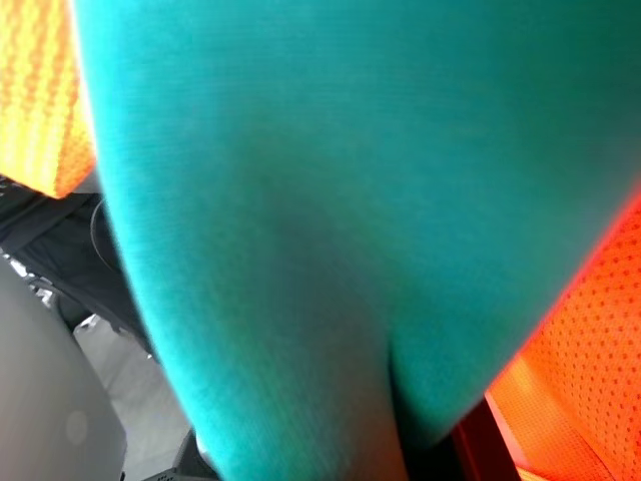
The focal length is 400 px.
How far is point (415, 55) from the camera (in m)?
0.051
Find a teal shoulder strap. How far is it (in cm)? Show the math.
Pixel: (331, 230)
Opposite edges: (115, 240), (595, 240)
Span in pixels = 595 - 115 = 480 px
Real span ≈ 6.8 cm
Depth = focal length · real span / span in pixels = 400 · 6.8 / 480 = 5.7 cm
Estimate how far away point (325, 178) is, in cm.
5.2
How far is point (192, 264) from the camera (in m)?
0.050
